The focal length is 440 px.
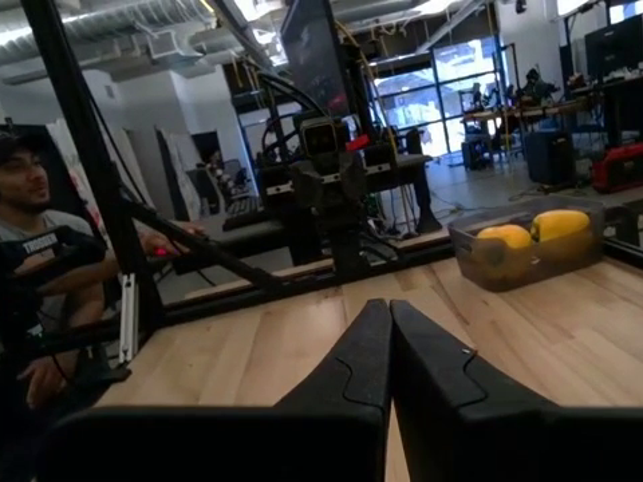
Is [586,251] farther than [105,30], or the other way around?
[105,30]

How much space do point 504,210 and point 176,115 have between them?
5.338 meters

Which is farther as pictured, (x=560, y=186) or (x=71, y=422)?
(x=560, y=186)

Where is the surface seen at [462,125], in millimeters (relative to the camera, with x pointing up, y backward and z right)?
(1438, -5315, 1758)

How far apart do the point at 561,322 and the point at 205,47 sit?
220.05 inches

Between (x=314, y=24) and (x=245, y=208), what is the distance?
0.546m

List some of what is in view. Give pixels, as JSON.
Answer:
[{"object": "person", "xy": [20, 184]}]

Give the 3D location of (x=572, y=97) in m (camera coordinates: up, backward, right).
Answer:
(1.449, -4.210, 2.525)

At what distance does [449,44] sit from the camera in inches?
208.98

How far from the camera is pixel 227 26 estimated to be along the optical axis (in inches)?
186.33

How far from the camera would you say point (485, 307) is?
0.543 meters

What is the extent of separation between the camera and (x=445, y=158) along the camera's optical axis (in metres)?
5.450

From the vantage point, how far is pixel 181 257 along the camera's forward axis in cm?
108.5

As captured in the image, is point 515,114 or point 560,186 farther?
point 515,114

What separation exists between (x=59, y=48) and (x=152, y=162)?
4.974 metres

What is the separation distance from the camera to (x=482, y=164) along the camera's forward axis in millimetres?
5327

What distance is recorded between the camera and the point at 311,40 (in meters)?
1.282

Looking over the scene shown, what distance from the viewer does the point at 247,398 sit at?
480mm
